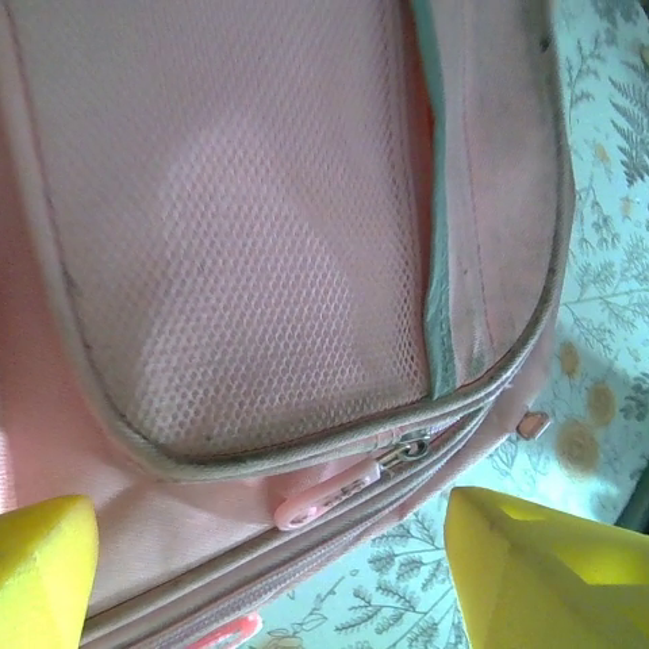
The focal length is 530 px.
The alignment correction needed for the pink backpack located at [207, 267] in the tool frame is 1.3 cm to the left and 3.5 cm up.
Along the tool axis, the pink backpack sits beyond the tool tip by 3.4 cm.
